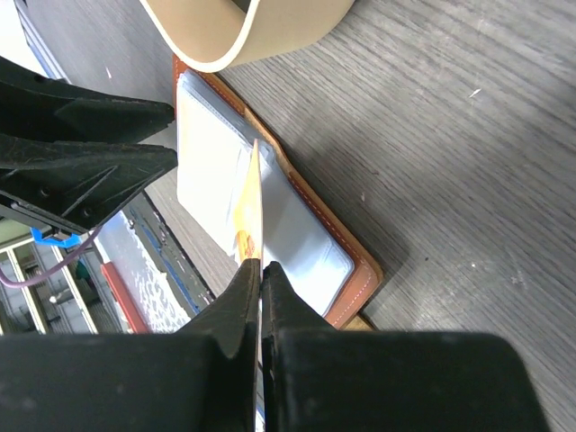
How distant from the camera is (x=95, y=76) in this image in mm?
385

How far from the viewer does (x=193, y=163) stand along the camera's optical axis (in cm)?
22.0

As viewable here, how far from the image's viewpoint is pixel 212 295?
1.144 ft

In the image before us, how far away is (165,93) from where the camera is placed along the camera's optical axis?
25.9cm

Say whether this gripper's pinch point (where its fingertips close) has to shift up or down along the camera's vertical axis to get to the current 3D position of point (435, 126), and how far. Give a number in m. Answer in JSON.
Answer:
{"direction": "up", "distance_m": 0.045}

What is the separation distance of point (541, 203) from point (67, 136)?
0.26m

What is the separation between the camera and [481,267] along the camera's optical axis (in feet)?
0.39

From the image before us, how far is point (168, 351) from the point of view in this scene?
0.03 m

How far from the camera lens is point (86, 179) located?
227 millimetres

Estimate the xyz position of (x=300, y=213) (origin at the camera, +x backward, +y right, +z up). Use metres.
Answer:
(-0.165, 0.005, 0.001)

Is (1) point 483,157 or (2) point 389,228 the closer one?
(1) point 483,157

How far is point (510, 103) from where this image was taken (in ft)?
0.31

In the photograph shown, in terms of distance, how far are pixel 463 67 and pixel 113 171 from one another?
0.19m

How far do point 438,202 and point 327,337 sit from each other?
0.323 feet

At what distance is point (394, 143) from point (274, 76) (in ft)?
0.21

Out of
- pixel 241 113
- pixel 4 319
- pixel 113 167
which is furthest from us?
pixel 4 319

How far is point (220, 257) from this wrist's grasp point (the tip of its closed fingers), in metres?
0.15

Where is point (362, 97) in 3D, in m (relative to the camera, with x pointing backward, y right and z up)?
(-0.130, 0.024, 0.039)

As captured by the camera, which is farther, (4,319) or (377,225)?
(4,319)

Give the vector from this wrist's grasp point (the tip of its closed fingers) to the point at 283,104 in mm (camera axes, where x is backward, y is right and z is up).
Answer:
(-15, 9, 66)

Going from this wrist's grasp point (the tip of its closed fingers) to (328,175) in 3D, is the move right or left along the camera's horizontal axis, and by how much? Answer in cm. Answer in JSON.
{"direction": "right", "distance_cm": 2.7}

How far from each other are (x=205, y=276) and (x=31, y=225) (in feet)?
0.48

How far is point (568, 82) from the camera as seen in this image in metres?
0.09

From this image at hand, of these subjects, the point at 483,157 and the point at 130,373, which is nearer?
the point at 130,373

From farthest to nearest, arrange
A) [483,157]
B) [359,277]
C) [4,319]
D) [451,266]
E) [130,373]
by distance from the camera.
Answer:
1. [4,319]
2. [359,277]
3. [451,266]
4. [483,157]
5. [130,373]

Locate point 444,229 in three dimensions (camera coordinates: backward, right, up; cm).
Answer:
(-12.4, 4.8, -0.4)

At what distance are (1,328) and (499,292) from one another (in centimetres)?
441.8
